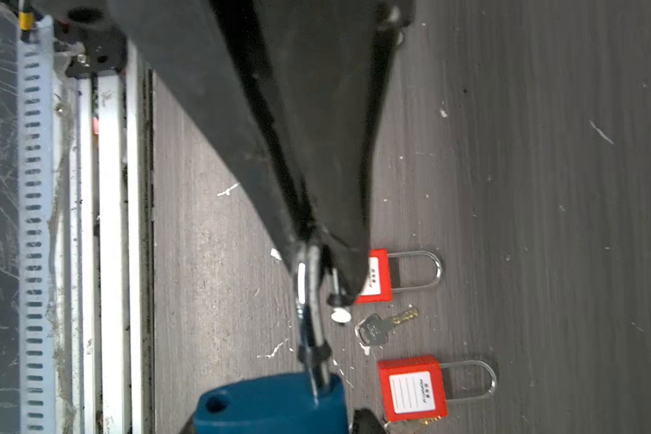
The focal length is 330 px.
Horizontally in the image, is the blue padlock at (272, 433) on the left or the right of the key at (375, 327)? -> left
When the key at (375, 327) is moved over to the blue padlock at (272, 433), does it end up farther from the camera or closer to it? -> closer
